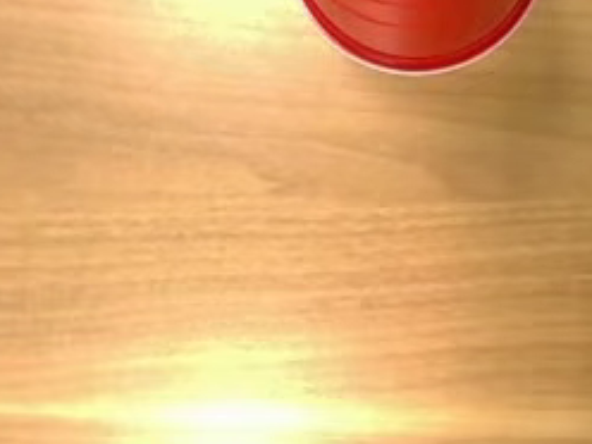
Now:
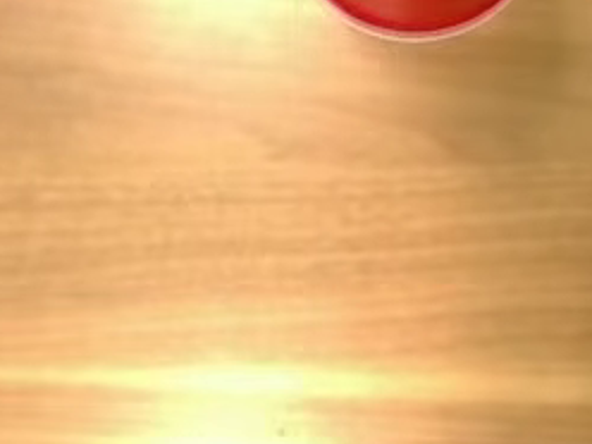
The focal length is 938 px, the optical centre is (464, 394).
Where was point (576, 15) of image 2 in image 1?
[578, 50]
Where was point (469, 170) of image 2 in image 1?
[470, 206]
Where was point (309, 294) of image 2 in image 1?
[311, 331]
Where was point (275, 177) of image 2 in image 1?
[277, 214]
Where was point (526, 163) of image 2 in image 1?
[527, 199]
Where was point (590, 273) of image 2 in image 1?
[591, 309]
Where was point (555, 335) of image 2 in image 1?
[555, 371]
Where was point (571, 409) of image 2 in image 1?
out of view
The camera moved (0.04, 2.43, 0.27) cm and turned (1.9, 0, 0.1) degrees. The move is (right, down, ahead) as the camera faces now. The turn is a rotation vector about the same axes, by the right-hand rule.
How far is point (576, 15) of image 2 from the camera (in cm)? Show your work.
Same point in image 1: (578, 50)
Lens distortion: small
Corrected for the turn = (578, 50) rotated by (-1.9, 0, -0.1) degrees = (576, 85)
Shift in y = 85 − 15 = 70 px
Pixels from centre = 85 − 394 = -309 px
Depth = (focal length × move down − pixels from centre × move ahead) ÷ shift = (938 × 2.43 − (-309) × 0.27) ÷ 70 = (2279.34 − (-83.43)) ÷ 70 = 2362.77 ÷ 70 = 33.8 cm
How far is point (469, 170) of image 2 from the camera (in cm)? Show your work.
Same point in image 1: (470, 206)
Lens distortion: small
Corrected for the turn = (470, 206) rotated by (-1.9, 0, -0.1) degrees = (470, 238)
Shift in y = 238 − 170 = 68 px
Pixels from centre = 238 − 394 = -156 px
Depth = (focal length × move down − pixels from centre × move ahead) ÷ shift = (938 × 2.43 − (-156) × 0.27) ÷ 68 = (2279.34 − (-42.12)) ÷ 68 = 2321.46 ÷ 68 = 34.1 cm
